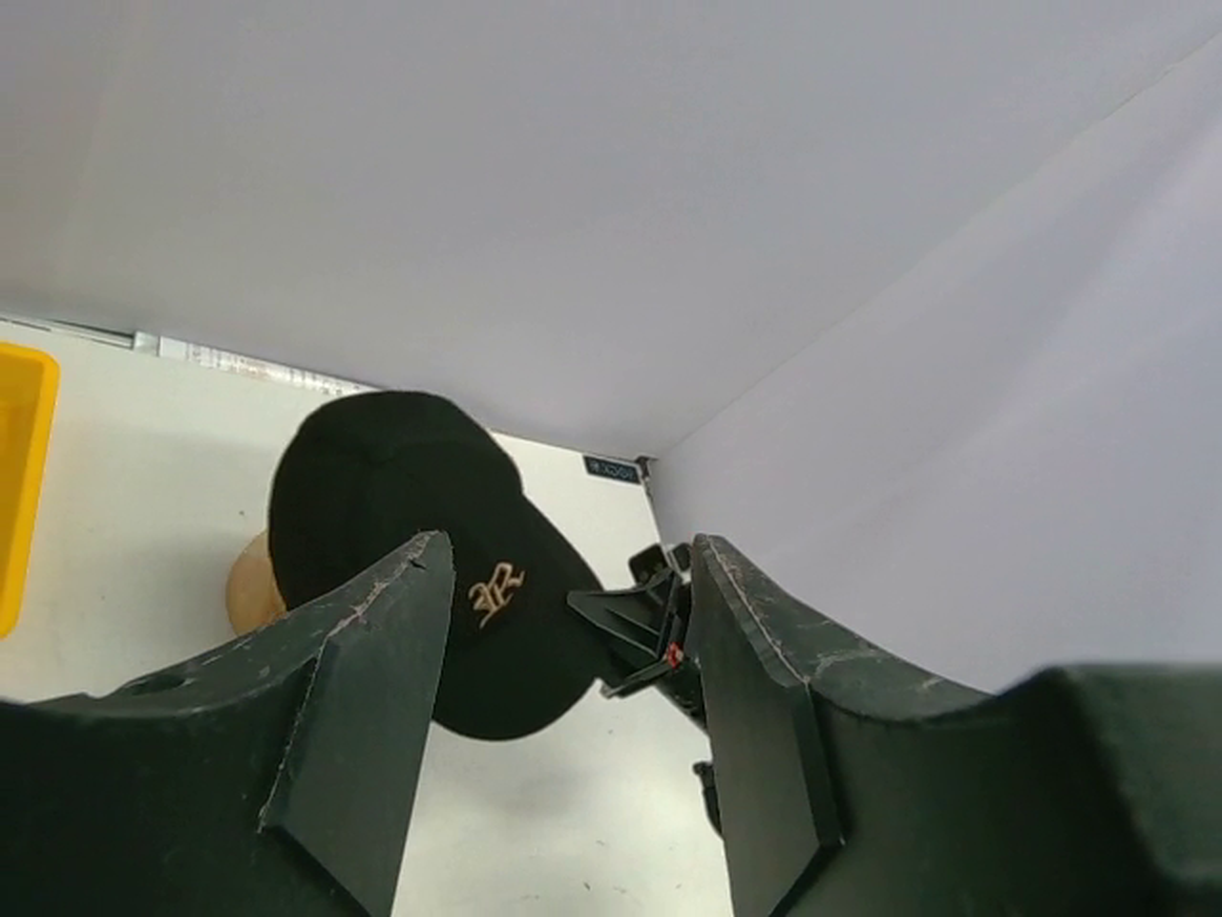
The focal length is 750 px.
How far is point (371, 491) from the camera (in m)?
0.437
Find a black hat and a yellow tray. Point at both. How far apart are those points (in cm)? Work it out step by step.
Black hat: pixel (384, 467), depth ≈ 44.3 cm
Yellow tray: pixel (41, 386), depth ≈ 59.4 cm
Difference in the image plane ≈ 32.6 cm
Depth difference = 59.4 - 44.3 = 15.1 cm
Total distance = sqrt(difference in the image plane^2 + depth difference^2) = sqrt(32.6^2 + 15.1^2) = 35.9 cm
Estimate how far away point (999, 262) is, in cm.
85.0
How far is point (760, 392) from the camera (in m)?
1.088
